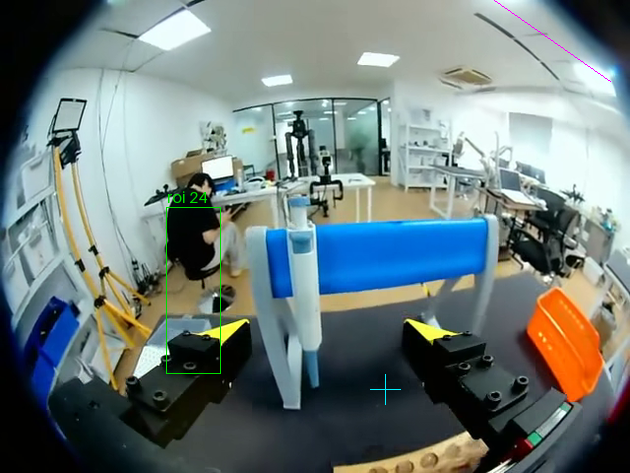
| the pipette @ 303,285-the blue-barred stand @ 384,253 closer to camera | the pipette |
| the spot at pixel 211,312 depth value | 1.45 m |
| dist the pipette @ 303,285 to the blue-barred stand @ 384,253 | 0.09 m |
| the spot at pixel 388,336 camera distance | 0.38 m |
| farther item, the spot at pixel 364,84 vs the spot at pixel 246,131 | the spot at pixel 246,131 |
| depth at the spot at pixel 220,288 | 1.67 m |
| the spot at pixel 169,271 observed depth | 1.98 m |
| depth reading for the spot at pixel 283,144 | 5.04 m |
